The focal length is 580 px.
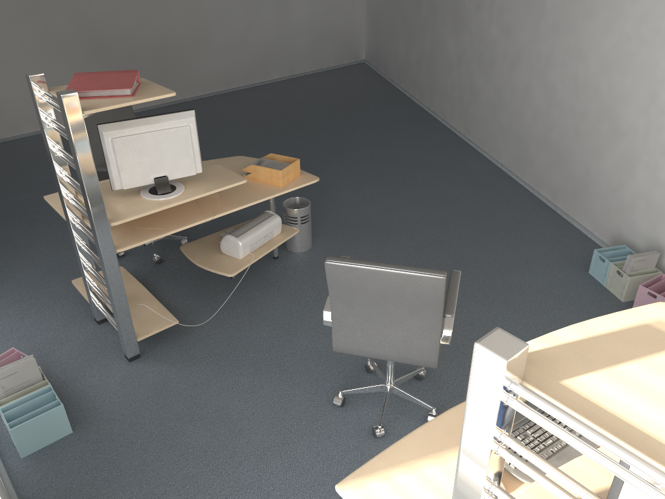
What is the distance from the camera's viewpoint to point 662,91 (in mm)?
3673

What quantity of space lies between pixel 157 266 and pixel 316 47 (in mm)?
5885

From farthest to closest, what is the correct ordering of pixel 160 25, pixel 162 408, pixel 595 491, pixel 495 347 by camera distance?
pixel 160 25, pixel 162 408, pixel 595 491, pixel 495 347

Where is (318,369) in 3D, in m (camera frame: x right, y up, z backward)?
(-0.08, -0.68, -3.29)

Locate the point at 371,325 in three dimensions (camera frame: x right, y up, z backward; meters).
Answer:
(0.17, -0.33, -2.53)

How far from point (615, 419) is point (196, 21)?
7701 millimetres

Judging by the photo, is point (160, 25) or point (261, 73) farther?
point (261, 73)

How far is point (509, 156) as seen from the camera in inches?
221

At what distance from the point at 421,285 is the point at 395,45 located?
6775 millimetres

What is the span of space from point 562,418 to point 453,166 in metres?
4.99

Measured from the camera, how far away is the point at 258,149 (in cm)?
630

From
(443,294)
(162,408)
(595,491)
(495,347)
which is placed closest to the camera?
(495,347)

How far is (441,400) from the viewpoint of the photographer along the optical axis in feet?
10.1

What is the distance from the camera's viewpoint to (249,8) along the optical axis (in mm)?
8025

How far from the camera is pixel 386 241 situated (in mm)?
4527

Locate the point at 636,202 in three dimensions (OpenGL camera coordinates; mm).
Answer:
(2126, 330, -4032)

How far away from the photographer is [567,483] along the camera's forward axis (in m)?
1.06

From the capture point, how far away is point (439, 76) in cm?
693

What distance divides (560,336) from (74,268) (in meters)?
3.85

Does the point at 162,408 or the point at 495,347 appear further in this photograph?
the point at 162,408

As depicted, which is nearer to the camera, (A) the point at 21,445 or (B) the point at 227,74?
(A) the point at 21,445

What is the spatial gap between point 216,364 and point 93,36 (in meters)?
5.21

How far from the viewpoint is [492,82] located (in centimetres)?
574
